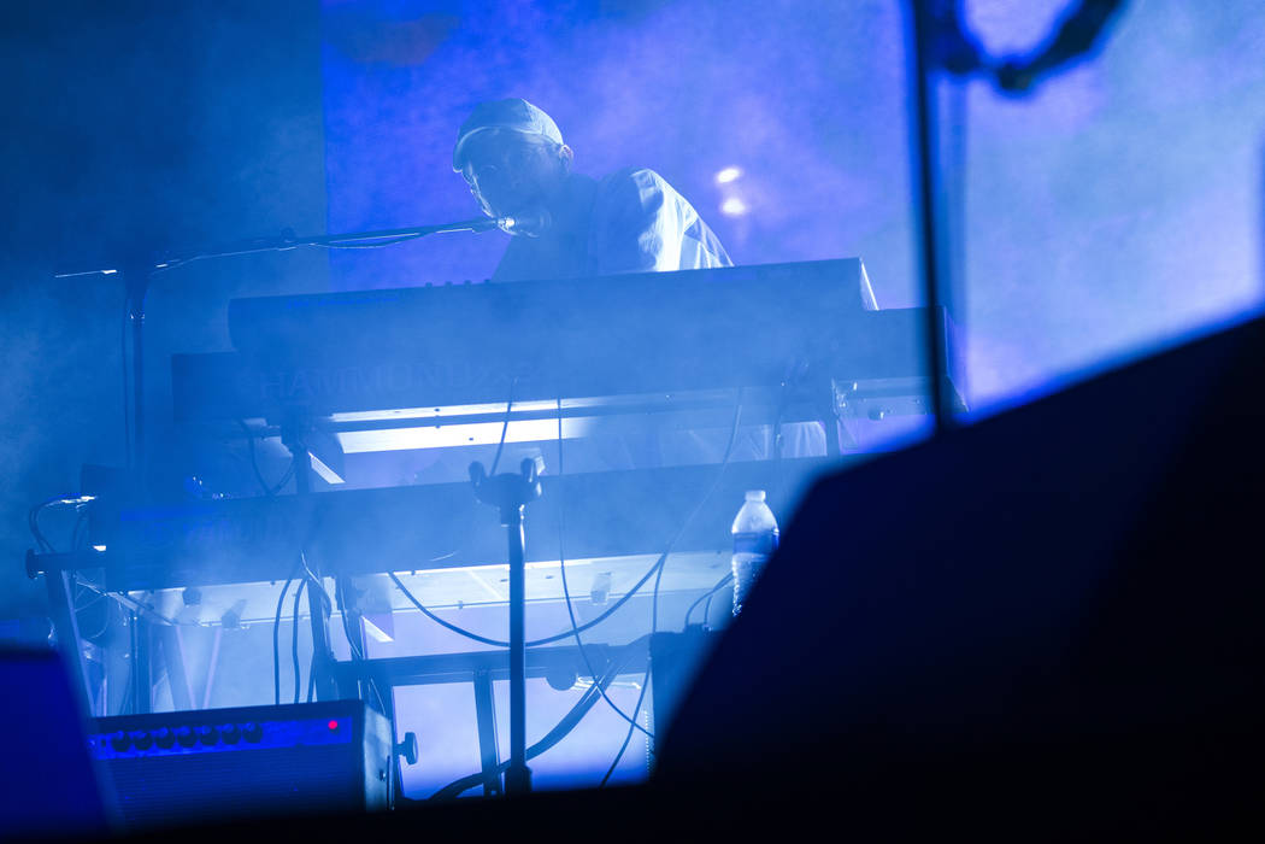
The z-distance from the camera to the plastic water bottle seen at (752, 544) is 200 cm.
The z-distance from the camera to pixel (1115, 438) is 112 cm.
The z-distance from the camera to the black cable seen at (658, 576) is 196 cm.
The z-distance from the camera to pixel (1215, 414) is 108 cm.
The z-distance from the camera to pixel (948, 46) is 153 cm.
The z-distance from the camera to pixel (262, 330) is 207 cm.
